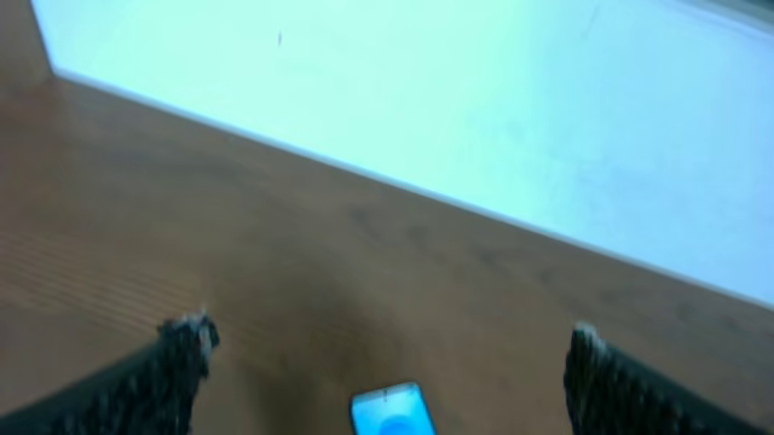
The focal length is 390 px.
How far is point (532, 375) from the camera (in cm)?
45.7
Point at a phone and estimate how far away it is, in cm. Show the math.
Location: (388, 410)
Edges: (351, 408), (427, 408)
Span in the image = 427 - 351 = 76 px
Real span: about 7.5 cm
Depth = focal length * real span / span in the image = 390 * 7.5 / 76 = 38.5 cm
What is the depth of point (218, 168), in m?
0.561
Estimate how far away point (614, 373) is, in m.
0.080
